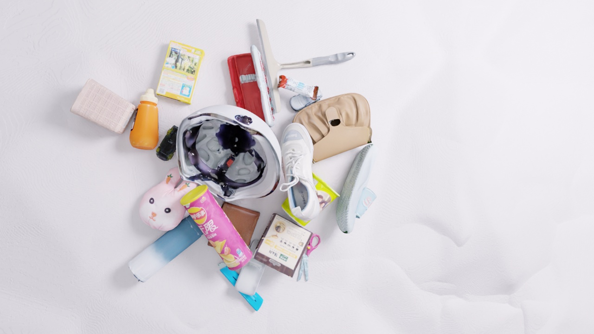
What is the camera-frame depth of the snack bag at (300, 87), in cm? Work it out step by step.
Edge pixels: (278, 81), (318, 94)
True size across the line of sight ≈ 10.5 cm
Apparent size = √((318 − 278)² + (94 − 81)²) = 42 px
Focal length ≈ 430 px
Depth = focal length × true size / apparent size = 430 × 10.5 / 42 = 107.5 cm
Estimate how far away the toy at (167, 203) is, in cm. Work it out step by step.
Edge pixels: (148, 225), (193, 182)
True size across the line of sight ≈ 15.2 cm
Apparent size = √((193 − 148)² + (225 − 182)²) = 62 px
Depth = focal length × true size / apparent size = 430 × 15.2 / 62 = 105.4 cm
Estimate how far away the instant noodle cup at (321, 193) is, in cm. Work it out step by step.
Edge pixels: (290, 217), (327, 184)
True size across the line of sight ≈ 12.7 cm
Apparent size = √((327 − 290)² + (217 − 184)²) = 50 px
Depth = focal length × true size / apparent size = 430 × 12.7 / 50 = 109.2 cm
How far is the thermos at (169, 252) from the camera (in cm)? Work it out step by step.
Edge pixels: (133, 274), (196, 224)
True size across the line of sight ≈ 19.8 cm
Apparent size = √((196 − 133)² + (274 − 224)²) = 80 px
Depth = focal length × true size / apparent size = 430 × 19.8 / 80 = 106.4 cm
